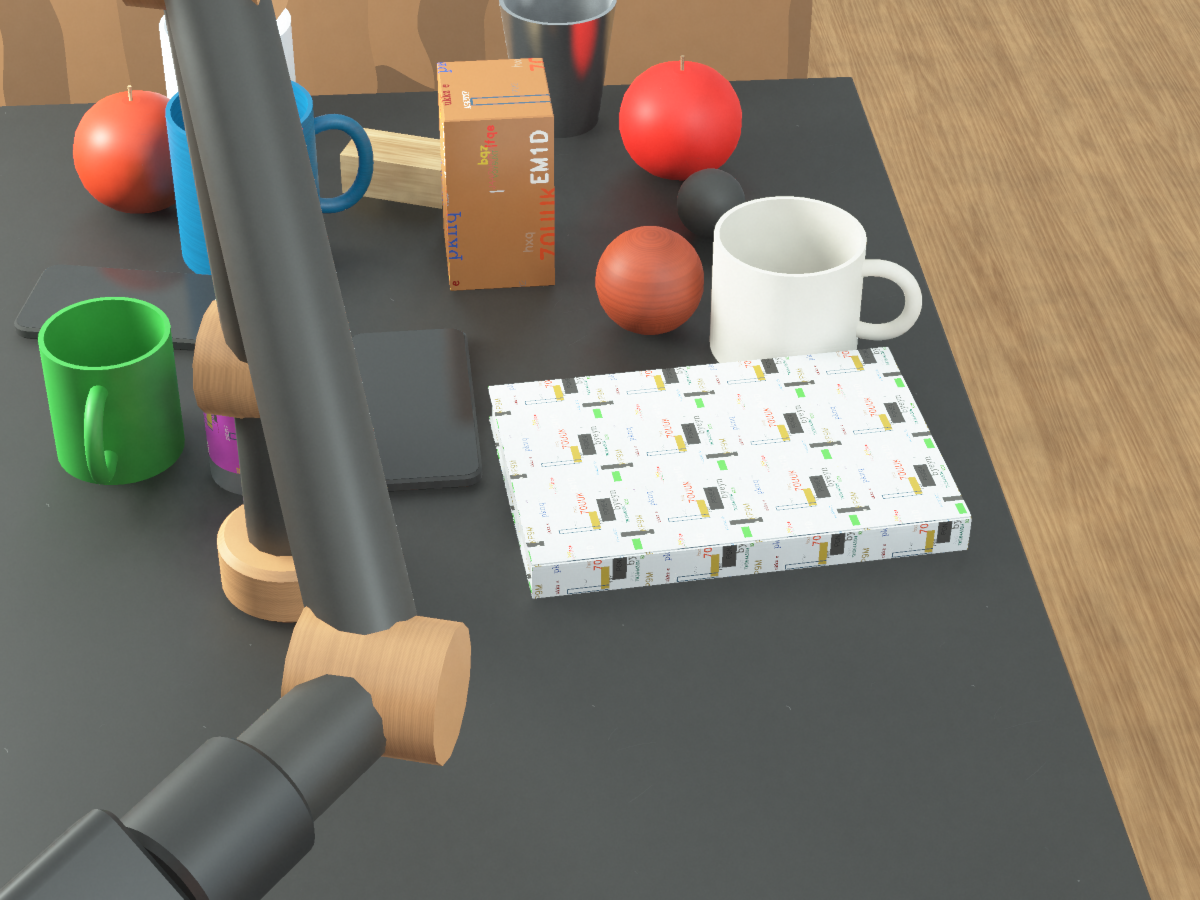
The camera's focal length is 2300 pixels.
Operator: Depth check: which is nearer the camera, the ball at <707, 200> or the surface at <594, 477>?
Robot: In the comparison between the ball at <707, 200> and the surface at <594, 477>, the closer to the camera is the surface at <594, 477>.
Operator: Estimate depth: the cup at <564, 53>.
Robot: The camera is separated from the cup at <564, 53> by 1.57 m.
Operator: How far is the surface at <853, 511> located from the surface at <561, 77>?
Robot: The estimated distance from the surface at <561, 77> to the surface at <853, 511> is 0.47 m.
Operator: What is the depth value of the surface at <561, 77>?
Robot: Measured from the camera, the surface at <561, 77> is 1.58 m away.
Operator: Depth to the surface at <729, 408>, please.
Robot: The distance from the camera to the surface at <729, 408> is 1.33 m.
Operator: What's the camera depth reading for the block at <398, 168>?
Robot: From the viewpoint of this photo, the block at <398, 168> is 1.53 m away.
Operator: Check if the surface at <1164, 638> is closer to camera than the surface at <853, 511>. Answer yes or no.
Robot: no
